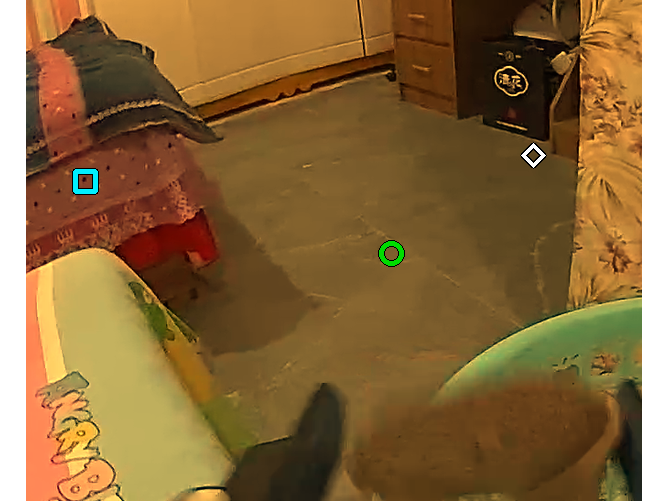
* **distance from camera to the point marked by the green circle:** 1.28 meters
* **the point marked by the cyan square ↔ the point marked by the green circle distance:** 0.68 meters
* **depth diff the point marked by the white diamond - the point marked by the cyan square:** 0.64 meters
